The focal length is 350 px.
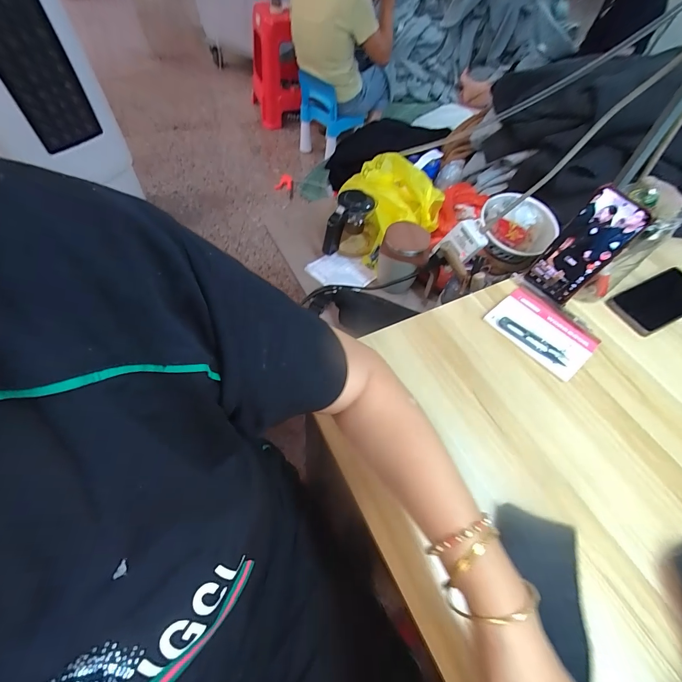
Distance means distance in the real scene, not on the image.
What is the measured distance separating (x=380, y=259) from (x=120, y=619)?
710 mm

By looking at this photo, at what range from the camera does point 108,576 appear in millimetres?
163

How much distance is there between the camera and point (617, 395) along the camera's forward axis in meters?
0.460

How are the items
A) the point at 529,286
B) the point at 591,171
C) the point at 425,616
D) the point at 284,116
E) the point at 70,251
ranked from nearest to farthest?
the point at 70,251
the point at 425,616
the point at 529,286
the point at 591,171
the point at 284,116

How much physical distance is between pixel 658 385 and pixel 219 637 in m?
0.589

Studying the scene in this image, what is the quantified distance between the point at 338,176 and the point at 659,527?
121.6 cm

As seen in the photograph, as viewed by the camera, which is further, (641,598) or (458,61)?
(458,61)

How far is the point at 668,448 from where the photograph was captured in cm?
42.7

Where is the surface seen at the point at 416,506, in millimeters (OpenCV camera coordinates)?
(60, 131, 273)

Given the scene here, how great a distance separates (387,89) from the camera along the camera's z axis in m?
1.711

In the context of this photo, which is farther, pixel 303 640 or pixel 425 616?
pixel 303 640

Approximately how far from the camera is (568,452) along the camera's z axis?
417mm

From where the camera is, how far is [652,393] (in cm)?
46.3

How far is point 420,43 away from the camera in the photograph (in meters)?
2.159

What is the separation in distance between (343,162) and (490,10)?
5.871 feet

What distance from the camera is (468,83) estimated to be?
2227 millimetres

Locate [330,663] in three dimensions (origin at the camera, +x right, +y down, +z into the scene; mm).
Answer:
(-12, 371, 398)

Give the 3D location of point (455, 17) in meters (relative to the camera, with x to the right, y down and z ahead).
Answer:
(0.699, -1.976, 2.111)

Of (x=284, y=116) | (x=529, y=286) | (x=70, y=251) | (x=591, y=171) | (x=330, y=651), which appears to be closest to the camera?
(x=70, y=251)

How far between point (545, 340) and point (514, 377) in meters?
0.075

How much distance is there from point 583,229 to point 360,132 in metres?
0.860

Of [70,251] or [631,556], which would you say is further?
[631,556]

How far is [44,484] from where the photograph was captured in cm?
12.9
